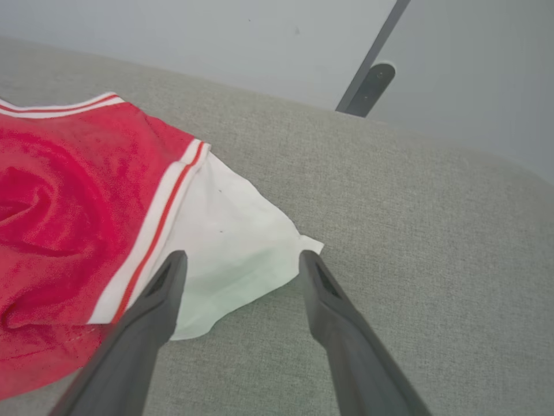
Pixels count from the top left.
Operator: What's the depth to the spot at (x=546, y=85)?
Robot: Around 47.5 cm.
Operator: What's the depth to the spot at (x=547, y=75)?
Robot: Around 45.8 cm.
Operator: What's the depth to the spot at (x=547, y=202)?
Robot: Around 31.8 cm.
Operator: What's the depth to the spot at (x=431, y=379)?
Robot: Around 22.1 cm.
Operator: What's the depth to the spot at (x=524, y=23)?
Robot: Around 38.8 cm.
Operator: What's the depth to the spot at (x=232, y=193)?
Robot: Around 22.0 cm.
Operator: How far is the spot at (x=504, y=242) from where the picture was taken?
Robot: About 29.0 cm.
